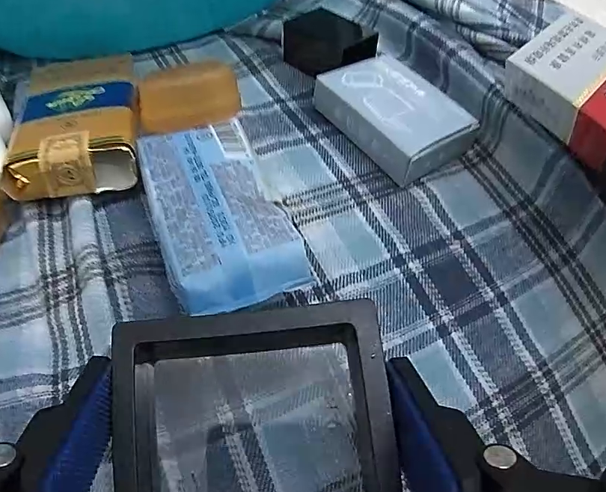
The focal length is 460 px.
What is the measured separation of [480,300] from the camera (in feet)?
0.522

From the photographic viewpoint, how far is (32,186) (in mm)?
154

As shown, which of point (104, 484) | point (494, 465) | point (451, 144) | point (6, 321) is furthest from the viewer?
point (451, 144)

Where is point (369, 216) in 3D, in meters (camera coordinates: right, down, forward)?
(0.026, -0.011, 0.178)

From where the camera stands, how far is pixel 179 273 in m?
0.133

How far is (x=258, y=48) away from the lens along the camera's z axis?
0.243 m

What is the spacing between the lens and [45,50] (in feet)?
0.723

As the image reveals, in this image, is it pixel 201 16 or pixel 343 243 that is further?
pixel 201 16

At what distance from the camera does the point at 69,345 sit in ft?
0.431

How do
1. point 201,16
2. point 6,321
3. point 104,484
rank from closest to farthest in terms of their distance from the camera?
point 104,484 < point 6,321 < point 201,16

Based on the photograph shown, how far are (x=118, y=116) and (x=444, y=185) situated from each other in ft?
0.452

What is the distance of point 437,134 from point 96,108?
5.53 inches

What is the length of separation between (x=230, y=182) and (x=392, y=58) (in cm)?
11.8

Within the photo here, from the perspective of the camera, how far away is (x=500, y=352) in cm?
14.7

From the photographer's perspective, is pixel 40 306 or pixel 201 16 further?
pixel 201 16

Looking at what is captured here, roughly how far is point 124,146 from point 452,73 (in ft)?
0.520

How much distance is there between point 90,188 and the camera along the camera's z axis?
0.162 meters

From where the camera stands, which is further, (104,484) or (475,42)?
(475,42)

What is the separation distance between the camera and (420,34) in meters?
0.218

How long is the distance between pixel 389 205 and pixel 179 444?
0.118m

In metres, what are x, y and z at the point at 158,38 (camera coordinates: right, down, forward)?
(-0.079, -0.118, 0.231)

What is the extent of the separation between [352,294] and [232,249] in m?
0.046

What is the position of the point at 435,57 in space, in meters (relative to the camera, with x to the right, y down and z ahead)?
(0.070, -0.096, 0.215)
